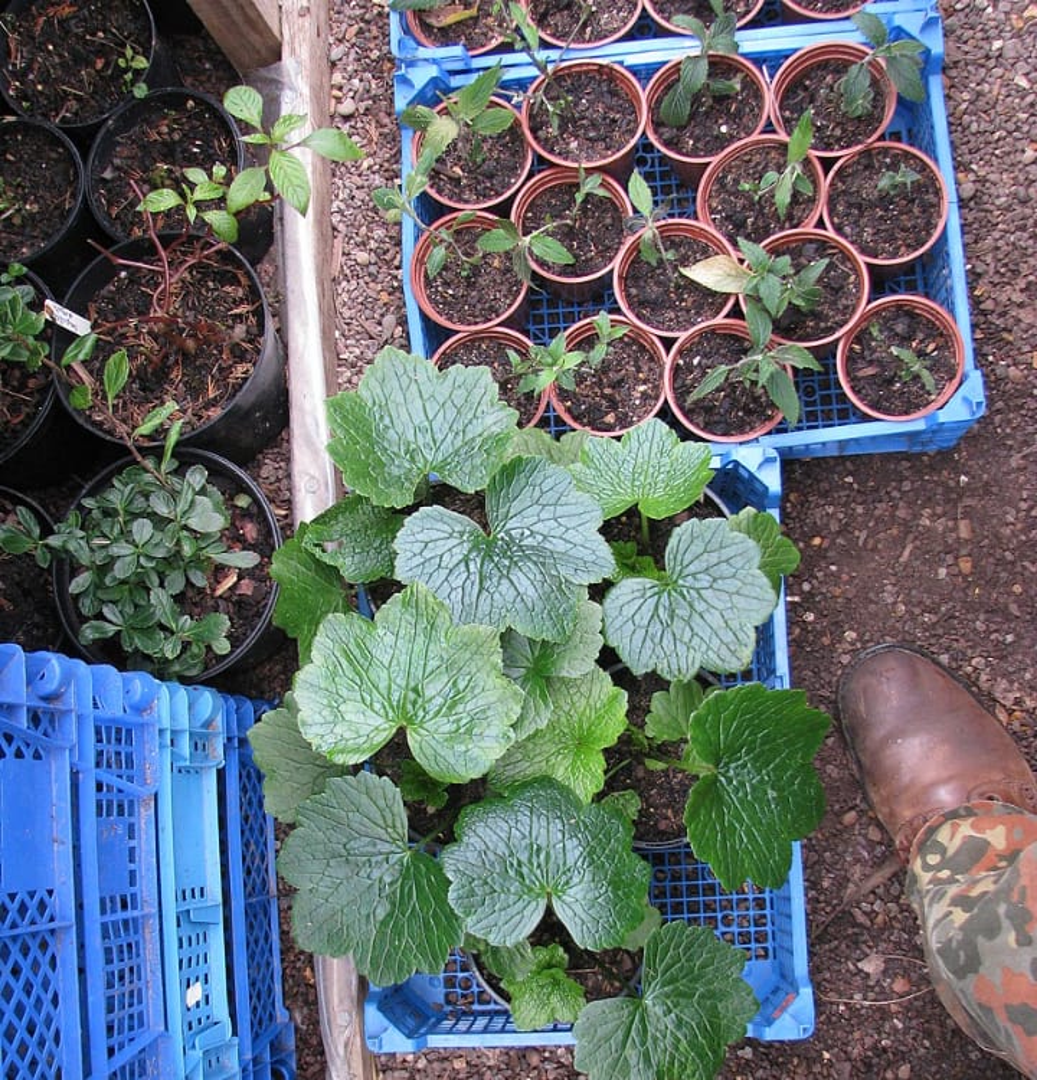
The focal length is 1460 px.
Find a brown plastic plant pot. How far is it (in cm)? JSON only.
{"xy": [859, 225], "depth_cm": 109.6}
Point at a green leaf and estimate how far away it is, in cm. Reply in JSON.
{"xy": [408, 689], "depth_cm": 86.3}
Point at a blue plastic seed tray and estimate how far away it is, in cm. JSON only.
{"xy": [815, 389], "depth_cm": 110.5}
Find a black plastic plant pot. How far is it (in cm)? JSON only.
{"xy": [264, 619], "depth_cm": 107.1}
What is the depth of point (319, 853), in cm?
87.7
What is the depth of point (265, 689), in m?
1.138
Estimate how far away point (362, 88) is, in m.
1.209
